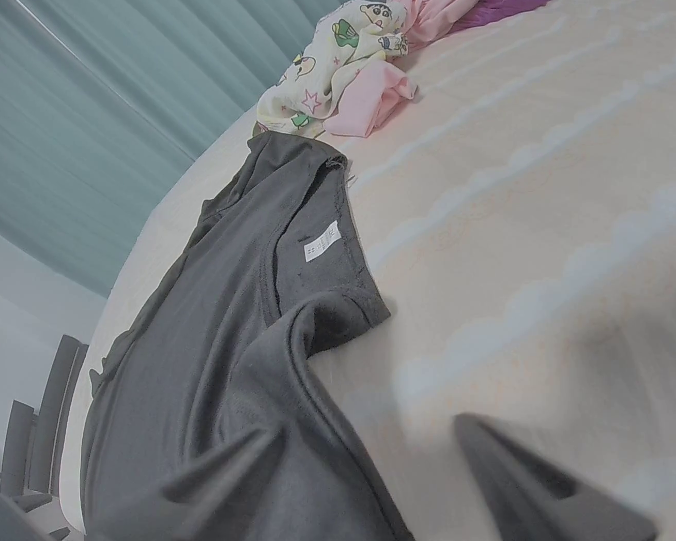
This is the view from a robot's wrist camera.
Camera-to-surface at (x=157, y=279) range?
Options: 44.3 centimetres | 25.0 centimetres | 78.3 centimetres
44.3 centimetres
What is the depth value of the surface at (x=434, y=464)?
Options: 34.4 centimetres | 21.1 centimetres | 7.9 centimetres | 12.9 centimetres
7.9 centimetres
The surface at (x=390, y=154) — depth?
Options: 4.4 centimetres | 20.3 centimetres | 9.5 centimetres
20.3 centimetres
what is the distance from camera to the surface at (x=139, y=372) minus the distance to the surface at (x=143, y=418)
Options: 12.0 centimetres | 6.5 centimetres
6.5 centimetres
